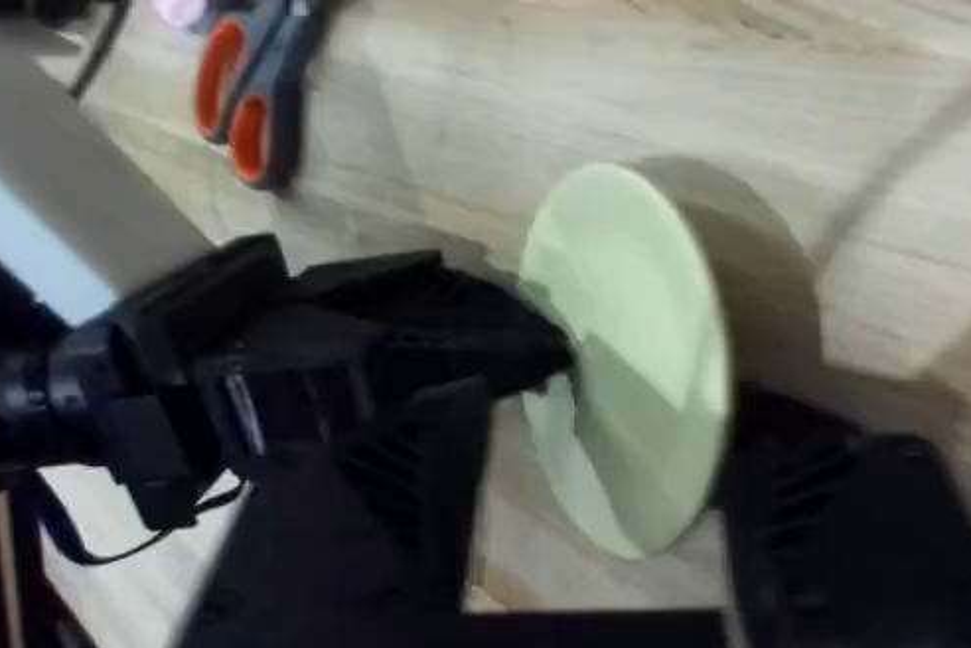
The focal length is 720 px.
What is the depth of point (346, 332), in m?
0.204
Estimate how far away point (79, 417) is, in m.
0.227
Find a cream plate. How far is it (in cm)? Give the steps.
Location: (626, 382)
Opposite edges: (624, 166), (631, 557)
Size in the image = √((631 - 624)² + (557 - 166)²) = 391 px
Physical size ≈ 11.1 cm
Distance = focal length · physical size / size in the image = 720 · 11.1 / 391 = 20.4 cm
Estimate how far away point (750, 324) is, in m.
0.209
